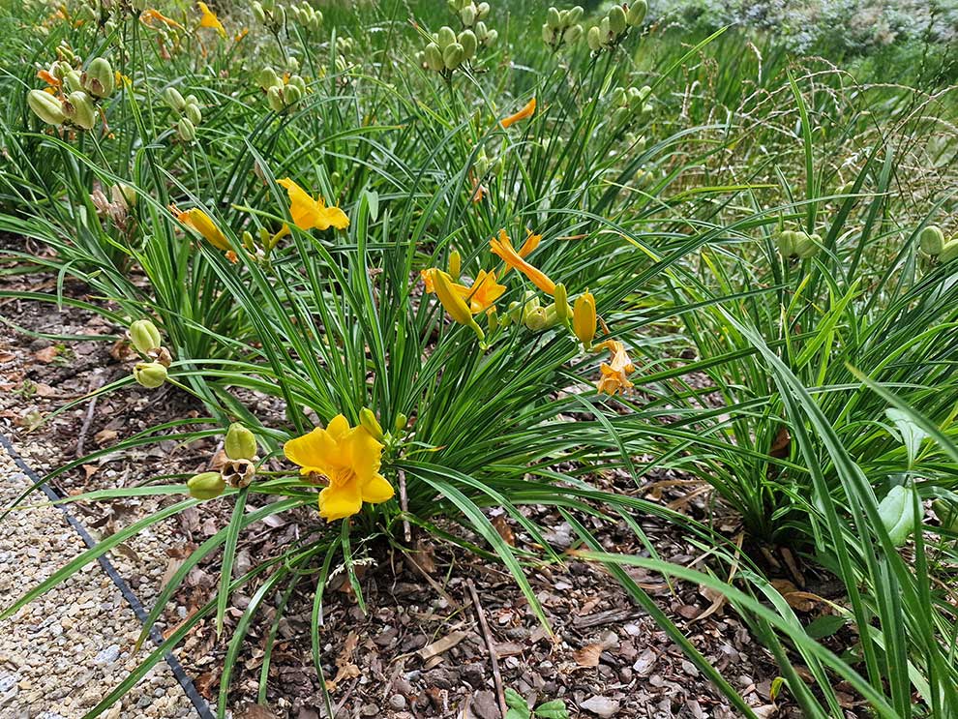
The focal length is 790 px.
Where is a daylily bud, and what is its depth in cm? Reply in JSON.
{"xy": [584, 318], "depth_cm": 57.0}
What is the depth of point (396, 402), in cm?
69.4
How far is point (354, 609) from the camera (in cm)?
67.7
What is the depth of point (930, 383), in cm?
70.5
